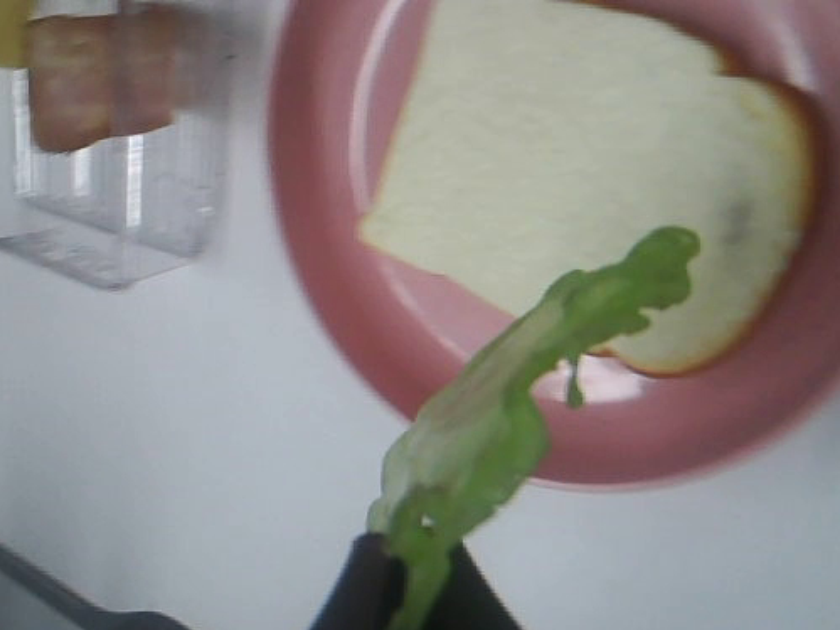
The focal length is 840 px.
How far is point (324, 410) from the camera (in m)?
0.363
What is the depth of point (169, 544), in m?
0.437
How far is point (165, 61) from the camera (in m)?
0.336
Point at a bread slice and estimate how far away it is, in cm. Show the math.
Pixel: (568, 127)
Endpoints: (412, 90), (789, 256)
Span in the image = √((789 − 412)² + (256 − 90)²) = 412 px
Real span ≈ 12.9 cm
Distance = focal length × real span ÷ span in the image = 840 × 12.9 ÷ 412 = 26.3 cm
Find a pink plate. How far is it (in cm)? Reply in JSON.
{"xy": [408, 327], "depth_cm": 31.8}
